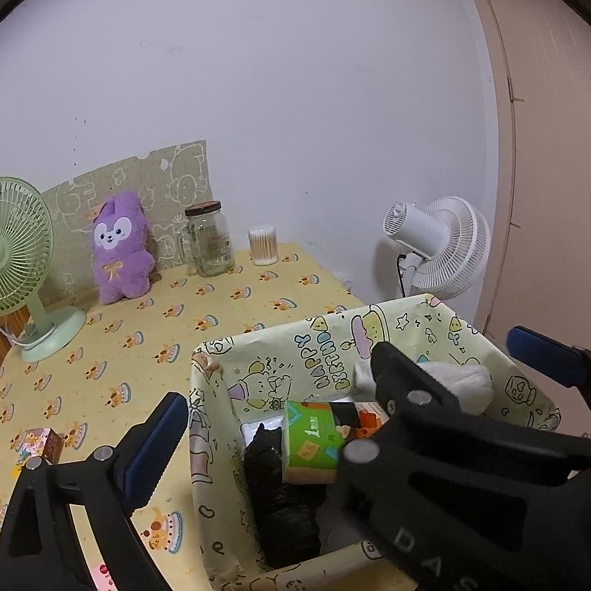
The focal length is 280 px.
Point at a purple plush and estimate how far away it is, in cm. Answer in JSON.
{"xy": [122, 250], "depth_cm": 45.9}
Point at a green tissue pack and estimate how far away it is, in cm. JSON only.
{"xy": [313, 441], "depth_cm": 15.5}
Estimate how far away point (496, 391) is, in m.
0.147
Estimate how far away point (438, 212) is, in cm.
64.4
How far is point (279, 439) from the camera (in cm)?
17.8
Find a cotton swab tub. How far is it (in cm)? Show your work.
Pixel: (263, 245)
Edge pixels: (250, 248), (278, 244)
Apparent size = √((278 − 250)² + (248 − 244)²) = 28 px
Physical size ≈ 5.7 cm
Distance from the camera = focal length × physical size / apparent size = 280 × 5.7 / 28 = 57.0 cm
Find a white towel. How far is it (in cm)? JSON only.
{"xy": [458, 377], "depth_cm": 14.8}
